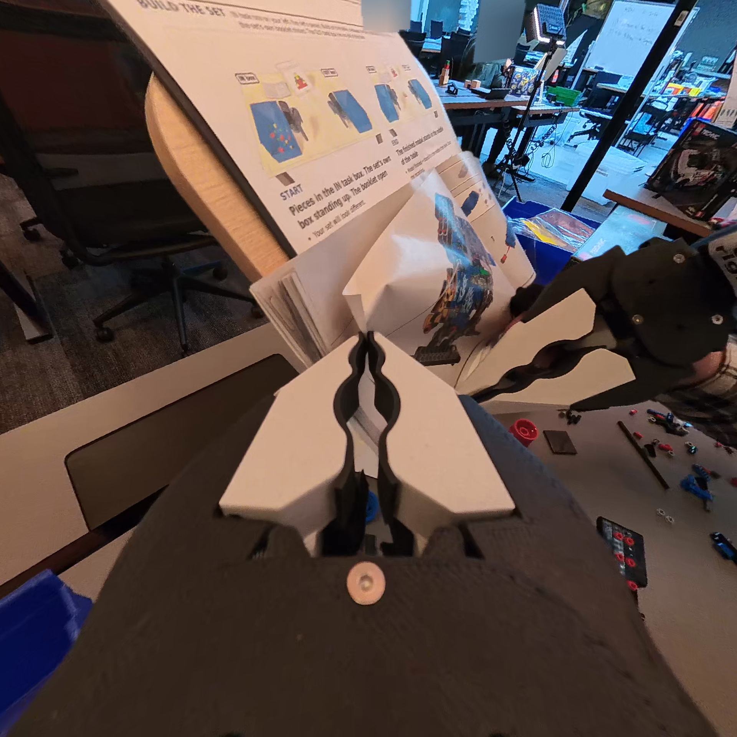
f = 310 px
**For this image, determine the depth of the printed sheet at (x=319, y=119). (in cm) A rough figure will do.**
Approx. 17 centimetres.

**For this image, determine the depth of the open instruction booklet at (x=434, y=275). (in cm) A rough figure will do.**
Approx. 17 centimetres.

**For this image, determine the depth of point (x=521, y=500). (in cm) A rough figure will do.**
Approx. 7 centimetres.

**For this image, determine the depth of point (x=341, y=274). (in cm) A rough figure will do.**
Approx. 15 centimetres.

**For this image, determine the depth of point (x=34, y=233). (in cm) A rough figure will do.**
Approx. 169 centimetres.

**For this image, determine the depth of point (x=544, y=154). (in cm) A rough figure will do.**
Approx. 408 centimetres.

